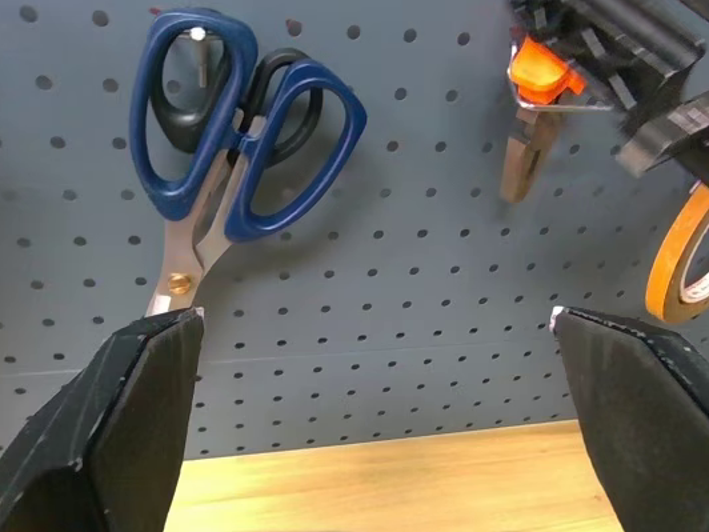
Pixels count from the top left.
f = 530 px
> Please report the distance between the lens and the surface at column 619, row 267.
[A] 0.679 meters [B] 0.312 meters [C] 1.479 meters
[B] 0.312 meters
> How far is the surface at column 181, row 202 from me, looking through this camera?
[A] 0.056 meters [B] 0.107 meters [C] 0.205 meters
[C] 0.205 meters
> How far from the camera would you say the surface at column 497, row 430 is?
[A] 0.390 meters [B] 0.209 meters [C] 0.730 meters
[A] 0.390 meters
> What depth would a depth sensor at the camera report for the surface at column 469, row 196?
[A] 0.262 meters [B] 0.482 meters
[A] 0.262 meters
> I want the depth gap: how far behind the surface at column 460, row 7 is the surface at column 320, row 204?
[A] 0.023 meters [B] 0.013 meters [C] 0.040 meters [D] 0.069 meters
[C] 0.040 meters
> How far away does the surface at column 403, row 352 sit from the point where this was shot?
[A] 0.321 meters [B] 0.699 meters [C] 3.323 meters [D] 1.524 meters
[A] 0.321 meters
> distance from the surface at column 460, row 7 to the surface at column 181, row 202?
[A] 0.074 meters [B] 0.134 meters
[B] 0.134 meters
